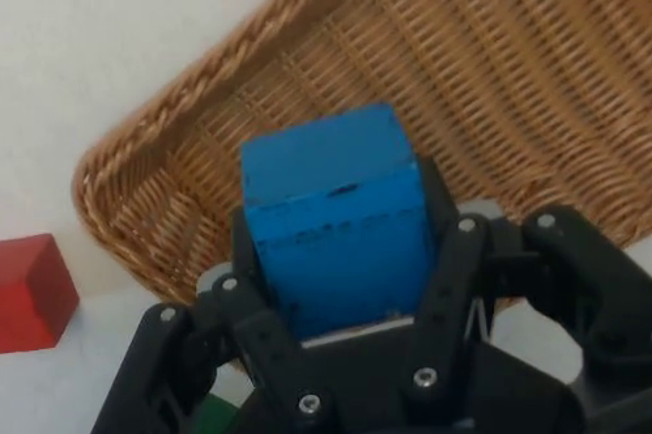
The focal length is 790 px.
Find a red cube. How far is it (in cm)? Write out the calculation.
Location: (12, 296)
Edge pixels: (2, 241), (20, 351)
Size in the image = √((20 − 2)² + (351 − 241)²) = 111 px
Actual size ≈ 6.6 cm
Depth = focal length × actual size / size in the image = 790 × 6.6 / 111 = 47.0 cm
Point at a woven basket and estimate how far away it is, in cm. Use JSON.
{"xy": [452, 116], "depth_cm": 39.0}
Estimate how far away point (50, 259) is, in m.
0.462
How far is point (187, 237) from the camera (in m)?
0.422
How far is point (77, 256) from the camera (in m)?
0.478
